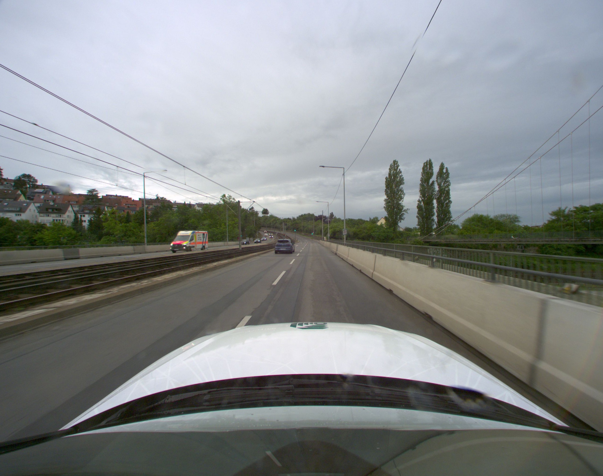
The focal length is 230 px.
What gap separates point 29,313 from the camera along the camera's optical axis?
4910mm

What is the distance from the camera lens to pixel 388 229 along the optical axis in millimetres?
65611

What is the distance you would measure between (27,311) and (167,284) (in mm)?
2910

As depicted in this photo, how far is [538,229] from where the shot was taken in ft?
224

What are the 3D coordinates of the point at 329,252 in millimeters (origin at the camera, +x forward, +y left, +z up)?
(24166, -2551, -1651)

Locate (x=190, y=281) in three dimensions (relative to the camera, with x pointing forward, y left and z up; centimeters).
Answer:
(814, 417, -160)

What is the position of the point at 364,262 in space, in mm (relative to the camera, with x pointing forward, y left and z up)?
(9852, -2568, -1133)

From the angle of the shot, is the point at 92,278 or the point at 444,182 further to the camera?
the point at 444,182

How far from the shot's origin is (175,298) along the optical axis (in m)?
5.92

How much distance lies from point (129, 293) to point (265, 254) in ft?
52.6

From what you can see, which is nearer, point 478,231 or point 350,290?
point 350,290

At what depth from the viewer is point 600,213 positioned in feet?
214

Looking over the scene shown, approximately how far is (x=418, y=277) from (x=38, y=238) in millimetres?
108054

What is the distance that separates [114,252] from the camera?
23.3 m

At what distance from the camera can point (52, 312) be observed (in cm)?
427

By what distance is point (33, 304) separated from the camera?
5.61m

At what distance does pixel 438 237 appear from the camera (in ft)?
240

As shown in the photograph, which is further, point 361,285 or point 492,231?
point 492,231

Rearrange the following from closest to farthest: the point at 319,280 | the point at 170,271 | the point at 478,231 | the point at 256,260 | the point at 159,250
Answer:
1. the point at 319,280
2. the point at 170,271
3. the point at 256,260
4. the point at 159,250
5. the point at 478,231

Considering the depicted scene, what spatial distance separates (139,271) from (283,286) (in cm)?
829

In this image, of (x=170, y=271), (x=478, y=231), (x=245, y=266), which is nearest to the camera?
(x=170, y=271)

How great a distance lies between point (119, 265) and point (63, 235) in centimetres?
8504

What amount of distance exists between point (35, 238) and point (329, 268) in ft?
340
